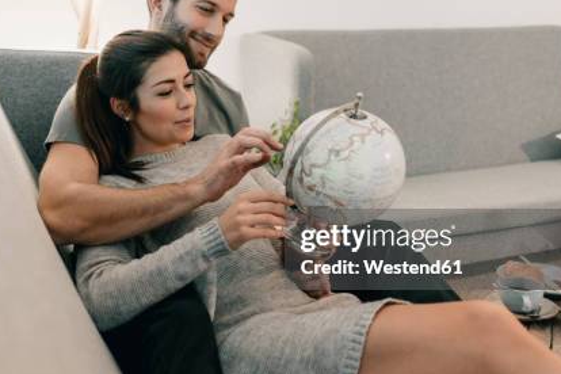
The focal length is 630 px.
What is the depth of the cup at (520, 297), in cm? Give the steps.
Edges: (498, 296), (543, 296)
Actual size ≈ 7.6 cm
Apparent size = 543 - 498 = 45 px
Distance from the camera = focal length * actual size / apparent size = 630 * 7.6 / 45 = 106.4 cm
